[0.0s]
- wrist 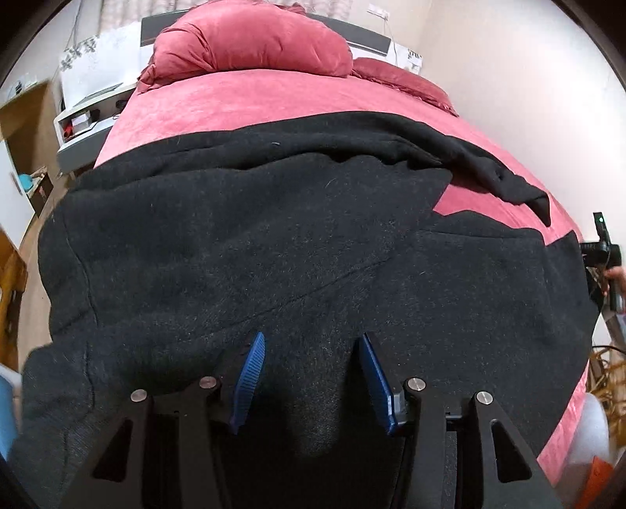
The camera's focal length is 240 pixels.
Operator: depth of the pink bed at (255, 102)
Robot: The depth of the pink bed at (255, 102) is 35.3 centimeters.
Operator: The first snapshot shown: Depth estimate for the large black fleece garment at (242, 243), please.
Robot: The large black fleece garment at (242, 243) sits 13.6 centimeters from the camera.
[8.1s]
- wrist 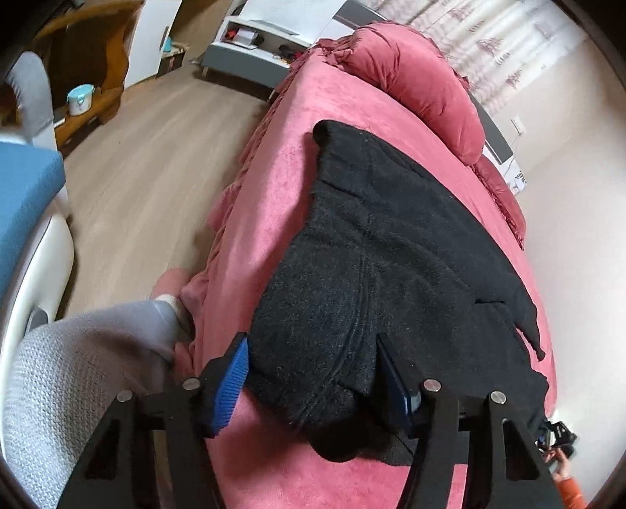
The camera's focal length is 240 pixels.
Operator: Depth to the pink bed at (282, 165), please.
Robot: Measured from the camera, the pink bed at (282, 165) is 23.3 centimeters away.
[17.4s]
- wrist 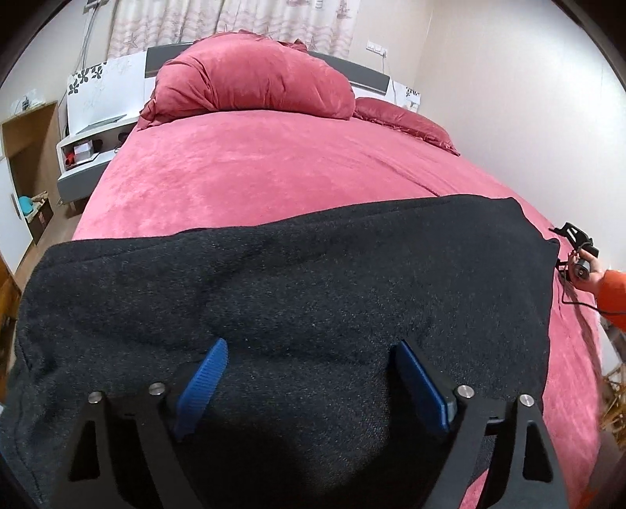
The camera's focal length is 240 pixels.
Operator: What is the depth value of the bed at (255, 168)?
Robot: The bed at (255, 168) is at a depth of 30.3 centimeters.
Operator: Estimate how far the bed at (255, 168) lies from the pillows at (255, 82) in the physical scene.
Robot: The pillows at (255, 82) and the bed at (255, 168) are 62.1 centimeters apart.
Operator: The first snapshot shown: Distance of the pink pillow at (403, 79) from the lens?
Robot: The pink pillow at (403, 79) is at a depth of 95.3 centimeters.
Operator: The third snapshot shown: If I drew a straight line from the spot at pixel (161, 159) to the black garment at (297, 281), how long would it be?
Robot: The straight-line distance between the spot at pixel (161, 159) and the black garment at (297, 281) is 35.8 centimeters.
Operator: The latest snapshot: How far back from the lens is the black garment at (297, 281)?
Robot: The black garment at (297, 281) lies at roughly 13.5 centimeters from the camera.
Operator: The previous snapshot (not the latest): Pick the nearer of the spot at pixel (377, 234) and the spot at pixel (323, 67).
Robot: Looking at the spot at pixel (377, 234) and the spot at pixel (323, 67), the camera sits closer to the spot at pixel (377, 234).
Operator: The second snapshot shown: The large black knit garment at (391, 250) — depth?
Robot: The photo places the large black knit garment at (391, 250) at a depth of 18.3 centimeters.
